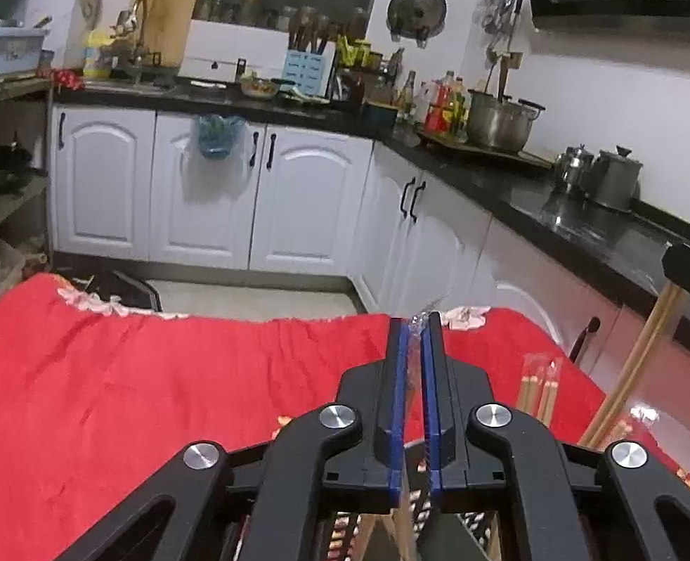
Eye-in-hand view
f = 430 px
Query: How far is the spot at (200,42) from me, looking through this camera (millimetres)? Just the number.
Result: 1715
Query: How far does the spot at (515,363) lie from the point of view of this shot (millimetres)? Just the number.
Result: 561
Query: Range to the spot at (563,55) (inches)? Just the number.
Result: 51.2
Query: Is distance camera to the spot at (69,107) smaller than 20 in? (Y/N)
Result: N
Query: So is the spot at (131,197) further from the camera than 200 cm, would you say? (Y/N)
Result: N
